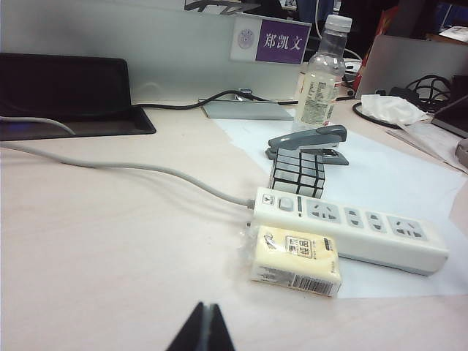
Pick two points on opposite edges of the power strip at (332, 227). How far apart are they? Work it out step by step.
True span ≈ 19.0 cm
Edges: (254, 210), (447, 253)
Span in the image = √((447 - 254)² + (253 - 210)²) = 198 px
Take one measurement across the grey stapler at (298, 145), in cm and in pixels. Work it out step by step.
True span ≈ 11.0 cm
Edges: (268, 145), (337, 145)
Span in the image = 337 - 268 = 69 px
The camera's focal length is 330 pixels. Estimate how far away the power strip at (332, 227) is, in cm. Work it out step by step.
Depth = focal length · true span / span in the image = 330 · 19.0 / 198 = 31.7 cm
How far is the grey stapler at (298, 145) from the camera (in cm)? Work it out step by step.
Depth = focal length · true span / span in the image = 330 · 11.0 / 69 = 52.6 cm
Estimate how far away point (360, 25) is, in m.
0.987
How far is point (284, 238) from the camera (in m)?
0.310
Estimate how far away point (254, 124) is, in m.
0.626
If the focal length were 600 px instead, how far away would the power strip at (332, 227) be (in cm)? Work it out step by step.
Depth = focal length · true span / span in the image = 600 · 19.0 / 198 = 57.6 cm
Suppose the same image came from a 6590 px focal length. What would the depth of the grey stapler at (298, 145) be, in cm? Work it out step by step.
Depth = focal length · true span / span in the image = 6590 · 11.0 / 69 = 1050.6 cm
